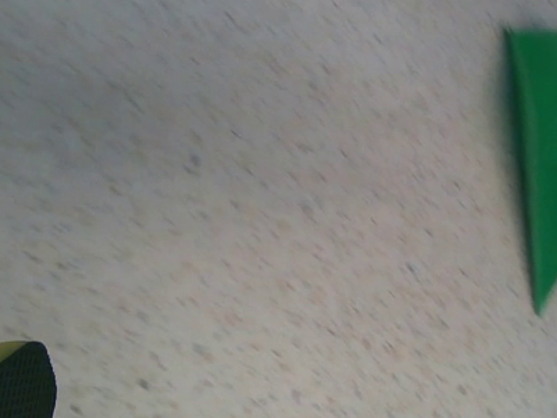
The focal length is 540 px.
In three-dimensional space, how far apart are the spot at pixel column 110, row 336 and the spot at pixel column 47, row 63? Report lengths in inches.
around 5.0 in
Check the photo: how much farther is the spot at pixel column 484, row 150 than the spot at pixel column 110, row 336? Report lengths in inches.
around 4.5 in
Find the distance between the spot at pixel column 484, row 150 and the spot at pixel column 350, row 102. Report lengths in inches.
around 4.1 in
If you measured from the camera, would the spot at pixel column 47, row 63 or the spot at pixel column 350, row 102 be closer?
the spot at pixel column 47, row 63
Is the camera closer to the spot at pixel column 260, row 224 than to the spot at pixel column 542, row 272? (yes/no)
yes
Next, the distance between the spot at pixel column 68, row 177 and the spot at pixel column 260, row 224. Report lengths in inches.
around 3.7 in
Determine whether the spot at pixel column 68, row 177 is positioned at a distance of less than 18 in from the camera. (yes/no)
yes
